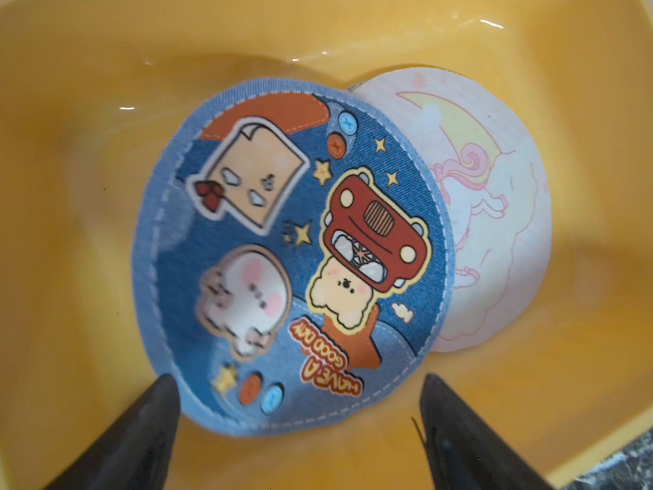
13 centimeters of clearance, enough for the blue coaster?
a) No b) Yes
a) No
